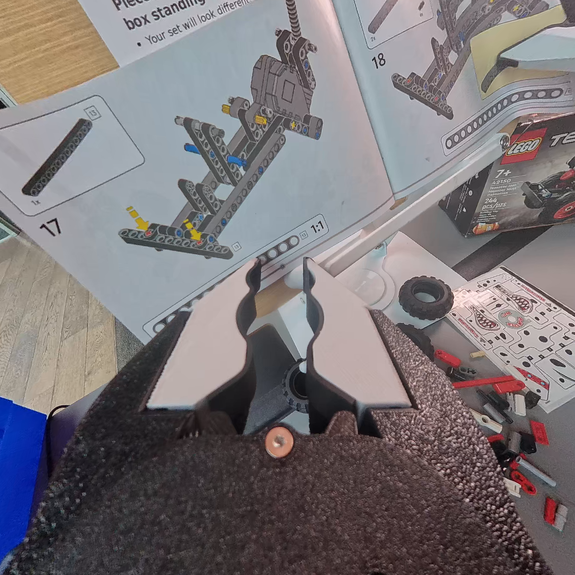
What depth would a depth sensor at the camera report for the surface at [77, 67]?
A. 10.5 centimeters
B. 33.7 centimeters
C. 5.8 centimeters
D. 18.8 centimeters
A
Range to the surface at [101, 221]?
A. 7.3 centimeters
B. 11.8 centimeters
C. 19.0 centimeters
B
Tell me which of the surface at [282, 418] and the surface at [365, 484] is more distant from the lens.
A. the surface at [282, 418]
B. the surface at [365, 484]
A
